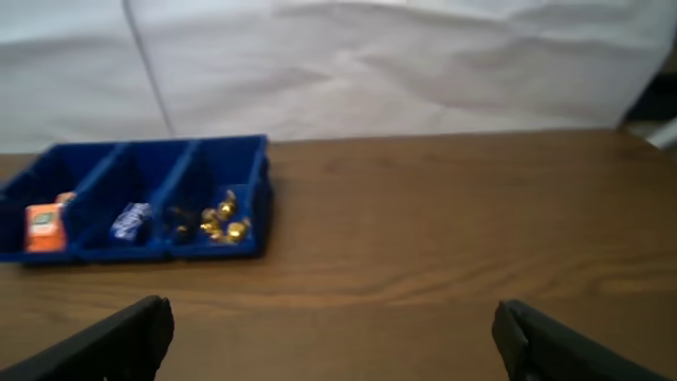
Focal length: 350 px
- Along the tool's pointing axis, how far past the tip is the tray at <259, 201>? Tell me briefly.
- 27.7 centimetres.
- Lateral offset, tool tip to the tray at <259, 201>? Tell me briefly.
- About 9.5 centimetres to the left, I think.
